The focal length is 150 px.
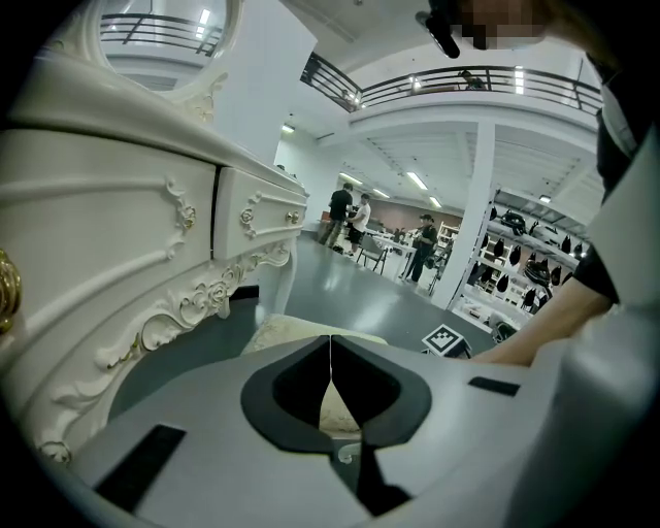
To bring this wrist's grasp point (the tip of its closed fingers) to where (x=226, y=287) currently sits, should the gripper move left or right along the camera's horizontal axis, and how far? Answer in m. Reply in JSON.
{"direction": "left", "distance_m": 0.173}

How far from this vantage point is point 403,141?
2559mm

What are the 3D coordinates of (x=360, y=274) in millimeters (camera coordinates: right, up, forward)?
(430, -186, 2178)

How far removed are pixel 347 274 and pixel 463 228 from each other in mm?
1514

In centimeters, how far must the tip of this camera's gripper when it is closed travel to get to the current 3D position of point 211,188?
20.8

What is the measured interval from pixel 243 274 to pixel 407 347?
114.1 cm

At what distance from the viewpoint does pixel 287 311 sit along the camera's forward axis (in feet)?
3.47

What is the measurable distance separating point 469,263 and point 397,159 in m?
3.50

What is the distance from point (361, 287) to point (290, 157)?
3.49 metres

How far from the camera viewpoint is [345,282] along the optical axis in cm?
181.6

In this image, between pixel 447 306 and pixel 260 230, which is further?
pixel 447 306

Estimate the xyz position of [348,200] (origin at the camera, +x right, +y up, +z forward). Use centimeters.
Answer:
(39.4, 135.1, 328.6)

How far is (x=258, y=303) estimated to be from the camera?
1042 mm

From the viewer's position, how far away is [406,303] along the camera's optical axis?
5.307 ft

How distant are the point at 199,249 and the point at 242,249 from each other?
73mm

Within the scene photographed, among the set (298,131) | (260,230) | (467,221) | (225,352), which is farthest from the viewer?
(298,131)

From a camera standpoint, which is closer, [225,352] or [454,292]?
[225,352]

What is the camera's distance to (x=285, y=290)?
0.69 metres

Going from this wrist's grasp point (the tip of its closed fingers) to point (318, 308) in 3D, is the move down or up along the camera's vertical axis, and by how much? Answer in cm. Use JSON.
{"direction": "down", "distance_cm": 31.6}

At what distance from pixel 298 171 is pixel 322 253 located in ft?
7.74

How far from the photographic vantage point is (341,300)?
140.0cm

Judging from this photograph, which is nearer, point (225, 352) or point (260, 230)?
point (260, 230)

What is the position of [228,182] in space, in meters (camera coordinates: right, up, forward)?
(-0.122, 0.096, 0.156)

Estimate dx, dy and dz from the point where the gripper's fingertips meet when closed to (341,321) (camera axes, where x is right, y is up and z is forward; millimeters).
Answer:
(79, -388, 998)

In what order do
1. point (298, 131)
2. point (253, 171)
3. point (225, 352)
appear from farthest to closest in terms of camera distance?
point (298, 131) → point (225, 352) → point (253, 171)

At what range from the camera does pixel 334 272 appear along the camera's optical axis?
2.03 metres

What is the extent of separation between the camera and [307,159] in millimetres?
3612
